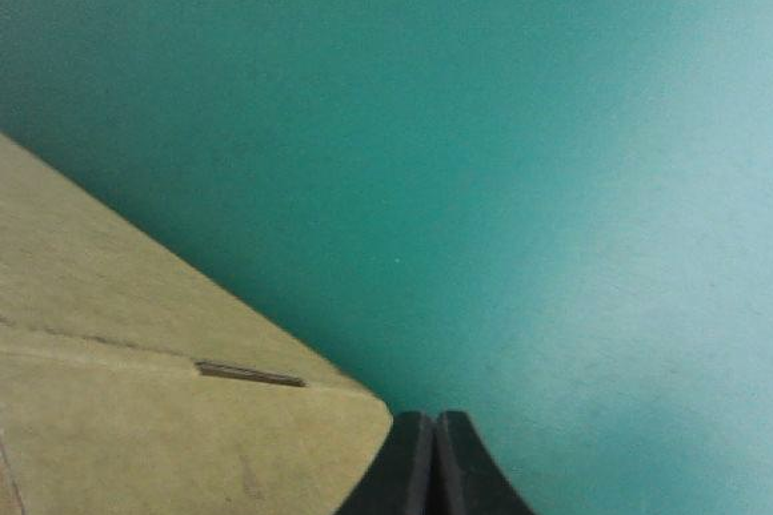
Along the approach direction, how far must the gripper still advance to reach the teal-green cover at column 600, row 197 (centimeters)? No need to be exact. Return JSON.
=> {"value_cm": 19}
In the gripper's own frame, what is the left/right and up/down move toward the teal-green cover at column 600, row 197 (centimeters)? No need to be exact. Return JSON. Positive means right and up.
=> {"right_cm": 8, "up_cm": 1}
